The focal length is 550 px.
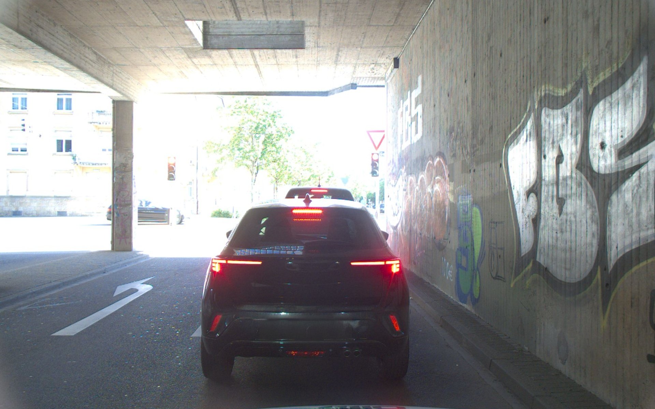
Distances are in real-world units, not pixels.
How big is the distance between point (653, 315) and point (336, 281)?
216 centimetres

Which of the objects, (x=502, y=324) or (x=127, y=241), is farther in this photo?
(x=127, y=241)

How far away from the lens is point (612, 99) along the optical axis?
406 cm

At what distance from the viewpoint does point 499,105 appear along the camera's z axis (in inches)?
255

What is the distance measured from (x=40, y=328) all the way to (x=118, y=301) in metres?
1.78

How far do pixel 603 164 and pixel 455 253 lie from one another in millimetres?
4321

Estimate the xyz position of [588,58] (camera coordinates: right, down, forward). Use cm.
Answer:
(205, -109, 442)

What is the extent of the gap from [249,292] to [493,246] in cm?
355

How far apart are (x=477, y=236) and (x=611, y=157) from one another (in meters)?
3.30

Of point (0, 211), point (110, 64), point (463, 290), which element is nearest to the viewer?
point (463, 290)

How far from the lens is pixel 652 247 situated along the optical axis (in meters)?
3.60

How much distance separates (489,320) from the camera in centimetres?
682

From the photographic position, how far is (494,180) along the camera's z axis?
667cm

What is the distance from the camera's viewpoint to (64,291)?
916 cm

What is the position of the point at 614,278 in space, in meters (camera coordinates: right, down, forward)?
(2.05, 0.53, 4.00)

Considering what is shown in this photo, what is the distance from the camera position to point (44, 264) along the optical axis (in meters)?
12.2

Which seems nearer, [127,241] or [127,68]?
[127,68]

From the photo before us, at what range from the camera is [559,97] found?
4958 millimetres

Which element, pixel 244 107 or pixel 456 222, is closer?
pixel 456 222

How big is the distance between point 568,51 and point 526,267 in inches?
82.5

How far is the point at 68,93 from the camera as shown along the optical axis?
17.2 m

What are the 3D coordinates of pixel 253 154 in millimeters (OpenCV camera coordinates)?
(-7615, -4302, 53273)

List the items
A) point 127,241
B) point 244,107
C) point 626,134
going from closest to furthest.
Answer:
point 626,134 < point 127,241 < point 244,107
